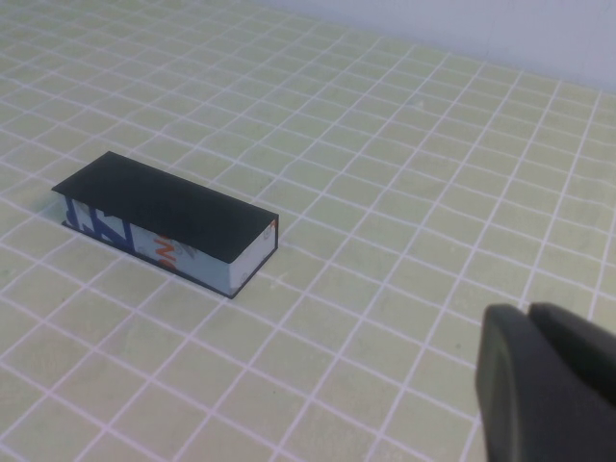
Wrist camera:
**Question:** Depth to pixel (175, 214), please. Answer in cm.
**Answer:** ~46 centimeters

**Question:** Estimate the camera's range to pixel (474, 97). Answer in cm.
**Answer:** ~69 centimeters

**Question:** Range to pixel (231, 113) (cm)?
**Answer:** ~66 centimeters

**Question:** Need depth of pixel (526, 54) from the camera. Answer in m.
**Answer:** ~0.73 meters

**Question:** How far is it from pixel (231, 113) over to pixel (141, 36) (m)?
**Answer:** ~0.26 meters

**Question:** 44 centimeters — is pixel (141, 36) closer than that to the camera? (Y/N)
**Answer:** N

